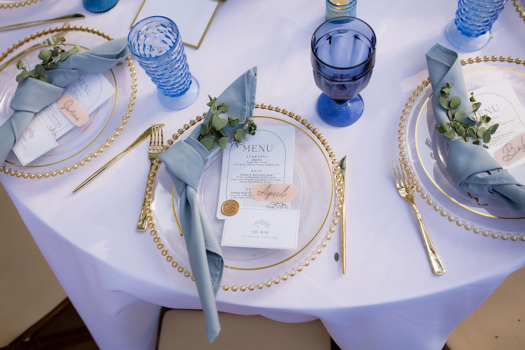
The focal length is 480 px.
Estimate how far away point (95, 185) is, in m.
0.879
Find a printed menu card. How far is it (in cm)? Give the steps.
Position in the image: (260, 189)
Opposite edges: (258, 247), (263, 126)
Apparent size = sqrt((263 - 258)**2 + (247 - 126)**2) = 121 px
Physical size ~ 20.3 cm
Distance from the camera = focal length * physical size / apparent size = 480 * 20.3 / 121 = 80.5 cm
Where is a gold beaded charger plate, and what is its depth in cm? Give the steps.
Position in the image: (256, 259)
Opposite edges: (157, 244), (338, 181)
Apparent size = sqrt((338 - 157)**2 + (244 - 181)**2) = 192 px
Physical size ~ 31.8 cm
Distance from the camera = focal length * physical size / apparent size = 480 * 31.8 / 192 = 79.5 cm
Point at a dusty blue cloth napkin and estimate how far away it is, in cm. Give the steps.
Position in the image: (190, 208)
Opposite edges: (209, 340), (240, 75)
Apparent size = sqrt((240 - 209)**2 + (340 - 75)**2) = 267 px
Physical size ~ 42.7 cm
Distance from the camera = focal length * physical size / apparent size = 480 * 42.7 / 267 = 76.8 cm
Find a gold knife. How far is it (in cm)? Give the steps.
Position in the image: (342, 214)
Opposite edges: (343, 157), (343, 273)
Apparent size = 273 - 157 = 116 px
Physical size ~ 18.9 cm
Distance from the camera = focal length * physical size / apparent size = 480 * 18.9 / 116 = 78.2 cm
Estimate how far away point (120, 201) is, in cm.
86.4
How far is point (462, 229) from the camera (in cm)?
77.4
